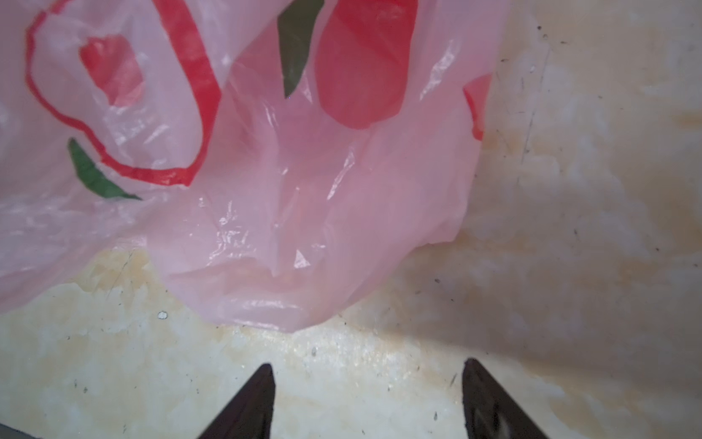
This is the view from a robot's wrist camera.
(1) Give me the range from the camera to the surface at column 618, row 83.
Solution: Roughly 14.3 centimeters
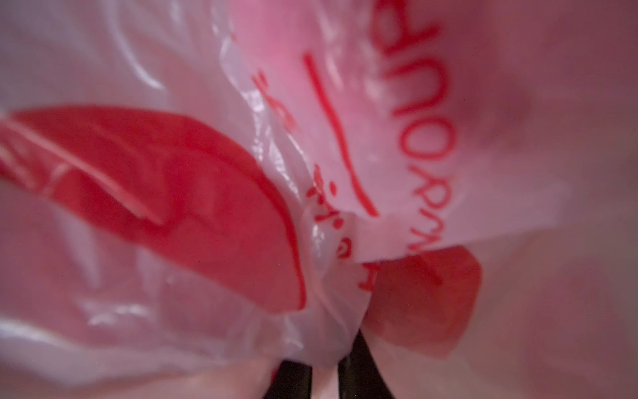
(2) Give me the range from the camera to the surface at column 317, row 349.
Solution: Roughly 7.4 centimeters
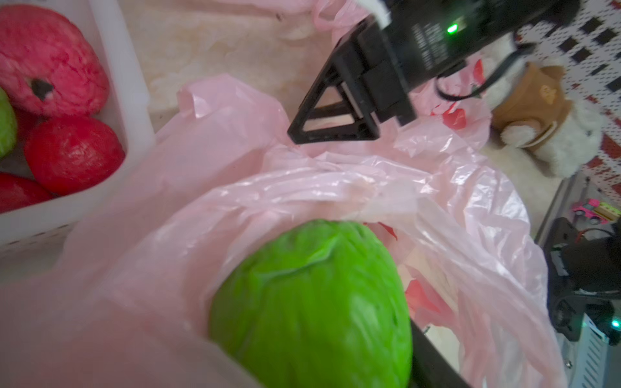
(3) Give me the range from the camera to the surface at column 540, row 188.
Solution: Roughly 41.5 centimeters
